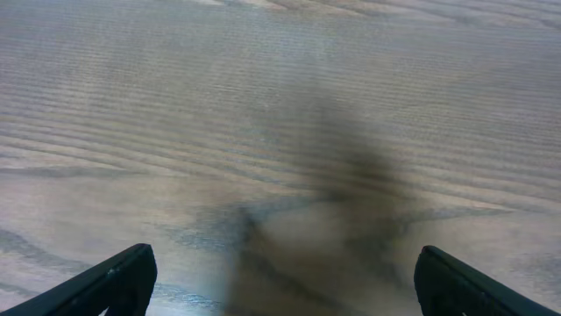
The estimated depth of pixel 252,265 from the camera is 16.9cm.
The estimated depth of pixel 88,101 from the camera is 22.4cm.
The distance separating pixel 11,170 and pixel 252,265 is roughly 18.4cm.
